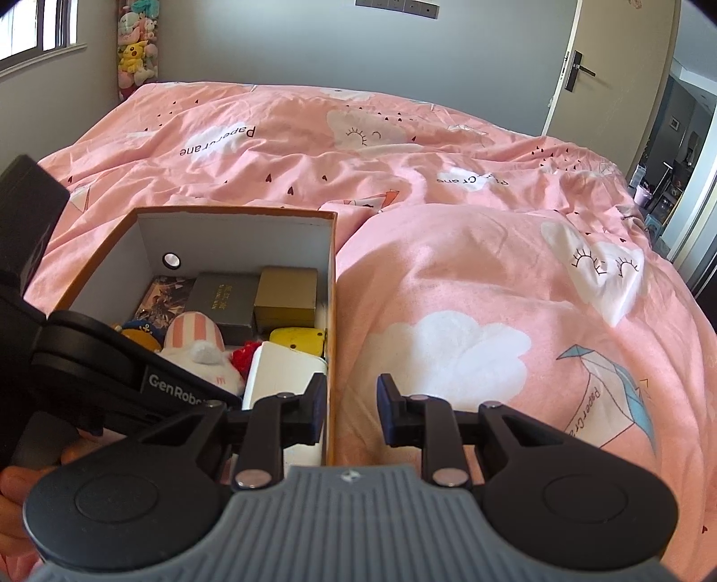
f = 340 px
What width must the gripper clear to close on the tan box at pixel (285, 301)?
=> 5.9cm
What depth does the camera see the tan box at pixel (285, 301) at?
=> 31.4cm
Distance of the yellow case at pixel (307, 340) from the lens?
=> 31.3cm
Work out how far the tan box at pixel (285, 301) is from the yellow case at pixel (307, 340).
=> 4.2cm
